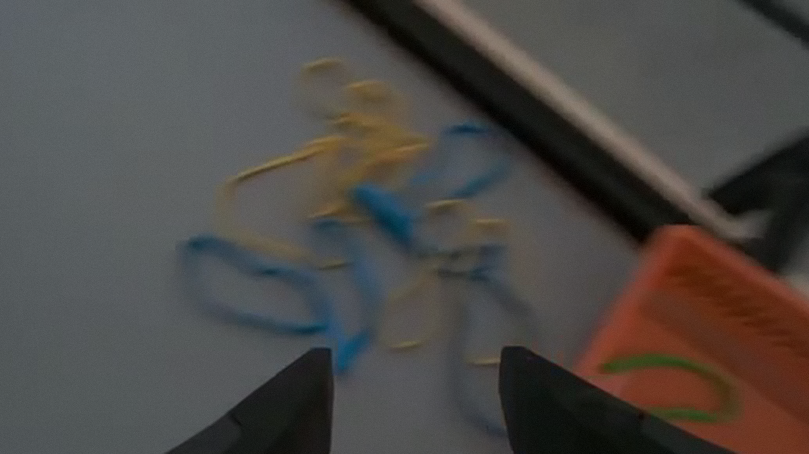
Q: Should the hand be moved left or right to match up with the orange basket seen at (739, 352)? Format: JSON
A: {"value": "right"}
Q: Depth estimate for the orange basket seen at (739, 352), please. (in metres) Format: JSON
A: {"value_m": 0.225}
